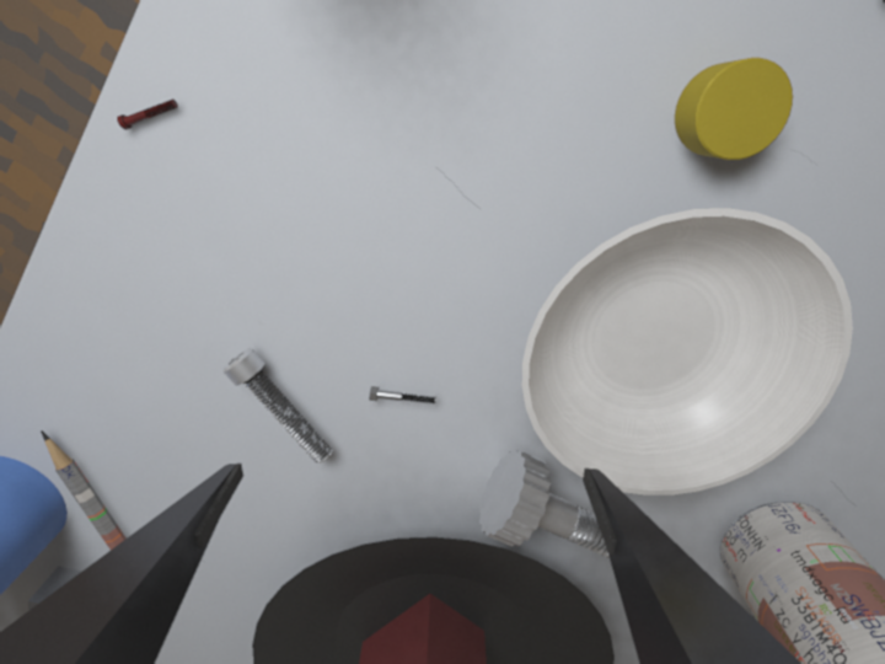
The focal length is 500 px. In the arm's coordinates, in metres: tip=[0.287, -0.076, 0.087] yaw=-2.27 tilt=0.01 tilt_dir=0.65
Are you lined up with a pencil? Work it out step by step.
Pencil: at (84, 494)
Where the gripper would land: (429, 322)
Gap right in the image ≈ -0.206 m
Gap up in the image ≈ -0.111 m
Image right, in the arm's axes = (cos(yaw), sin(yaw)) = (cos(-2.27), sin(-2.27)) = (-0.644, -0.765)
Image up, in the arm's axes = (-sin(yaw), cos(yaw)) = (0.765, -0.644)
Move = gap right × image right + gap up × image up = -0.206 × (-0.644, -0.765) + (-0.111) × (0.765, -0.644) = (0.048, 0.229) m
Goal = tip + move = (0.287, -0.076) + (0.048, 0.229) = (0.335, 0.153) m
Length of the move = √(0.048² + 0.229²) = 0.234 m
Lined up (within 0.02 m)? 0.234 ≥ 0.02, so no
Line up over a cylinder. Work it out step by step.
Cylinder: at (734, 108)
Where the gripper would land: (429, 322)
Gap right in the image ≈ 0.121 m
Gap up in the image ≈ 0.102 m
Image right, in the arm's axes = (cos(yaw), sin(yaw)) = (cos(-2.27), sin(-2.27)) = (-0.644, -0.765)
Image up, in the arm's axes = (-sin(yaw), cos(yaw)) = (0.765, -0.644)
Move = gap right × image right + gap up × image up = 0.121 × (-0.644, -0.765) + 0.102 × (0.765, -0.644) = (0.000, -0.158) m
Goal = tip + move = (0.287, -0.076) + (0.000, -0.158) = (0.287, -0.234) m
Length of the move = √(0.000² + (-0.158)²) = 0.158 m
Already lined up (within 0.02 m)? 0.158 ≥ 0.02, so no
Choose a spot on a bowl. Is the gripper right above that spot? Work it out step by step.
Bowl: at (687, 351)
Where the gripper would land: (429, 322)
Gap right in the image ≈ 0.133 m
Gap up in the image ≈ -0.012 m
Image right, in the arm's axes = (cos(yaw), sin(yaw)) = (cos(-2.27), sin(-2.27)) = (-0.644, -0.765)
Image up, in the arm's axes = (-sin(yaw), cos(yaw)) = (0.765, -0.644)
Move = gap right × image right + gap up × image up = 0.133 × (-0.644, -0.765) + (-0.012) × (0.765, -0.644) = (-0.095, -0.094) m
Goal = tip + move = (0.287, -0.076) + (-0.095, -0.094) = (0.192, -0.170) m
Length of the move = √((-0.095)² + (-0.094)²) = 0.134 m
Lined up (within 0.02 m)? 0.134 ≥ 0.02, so no
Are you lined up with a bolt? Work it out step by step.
Bolt: at (398, 396)
Where the gripper would land: (429, 322)
Gap right in the image ≈ -0.016 m
Gap up in the image ≈ -0.041 m
Image right, in the arm's axes = (cos(yaw), sin(yaw)) = (cos(-2.27), sin(-2.27)) = (-0.644, -0.765)
Image up, in the arm's axes = (-sin(yaw), cos(yaw)) = (0.765, -0.644)
Move = gap right × image right + gap up × image up = -0.016 × (-0.644, -0.765) + (-0.041) × (0.765, -0.644) = (-0.021, 0.039) m
Goal = tip + move = (0.287, -0.076) + (-0.021, 0.039) = (0.266, -0.037) m
Length of the move = √((-0.021)² + 0.039²) = 0.044 m
Lined up (within 0.02 m)? 0.044 ≥ 0.02, so no
